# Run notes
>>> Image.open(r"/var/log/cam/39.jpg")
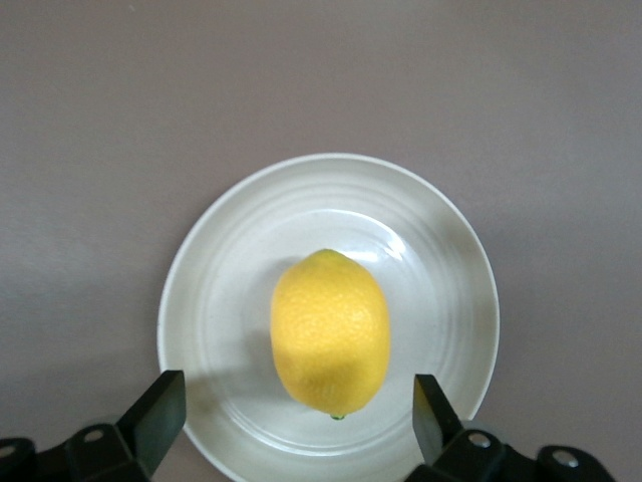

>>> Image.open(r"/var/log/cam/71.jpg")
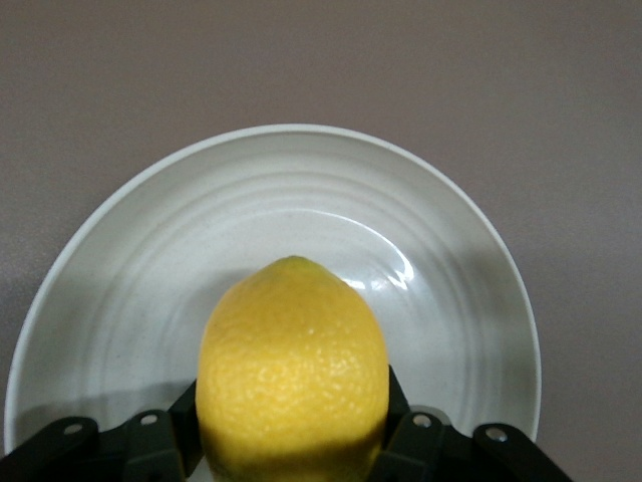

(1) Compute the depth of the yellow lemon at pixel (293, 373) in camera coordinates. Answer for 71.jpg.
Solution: The camera is separated from the yellow lemon at pixel (293, 373) by 10.6 centimetres.
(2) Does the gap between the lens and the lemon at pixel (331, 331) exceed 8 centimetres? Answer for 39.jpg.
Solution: yes
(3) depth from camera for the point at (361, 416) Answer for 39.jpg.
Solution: In camera coordinates, the point at (361, 416) has a depth of 23.5 centimetres.
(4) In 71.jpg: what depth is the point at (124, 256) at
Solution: The point at (124, 256) has a depth from the camera of 13.9 centimetres.
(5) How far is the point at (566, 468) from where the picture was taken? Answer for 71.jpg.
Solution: Seen from the camera, the point at (566, 468) lies at a depth of 19.7 centimetres.
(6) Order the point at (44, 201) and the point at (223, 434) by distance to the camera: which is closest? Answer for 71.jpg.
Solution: Of the point at (44, 201) and the point at (223, 434), nearest the camera position is the point at (223, 434).
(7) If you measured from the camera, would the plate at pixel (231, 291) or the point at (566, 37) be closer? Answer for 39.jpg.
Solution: Out of the plate at pixel (231, 291) and the point at (566, 37), closest to the camera is the plate at pixel (231, 291).
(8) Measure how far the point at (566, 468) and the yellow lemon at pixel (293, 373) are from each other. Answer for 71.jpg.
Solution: Going straight from the point at (566, 468) to the yellow lemon at pixel (293, 373) covers 17.8 centimetres.
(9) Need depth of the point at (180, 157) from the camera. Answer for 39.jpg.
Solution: The z-distance from the camera to the point at (180, 157) is 22.5 centimetres.
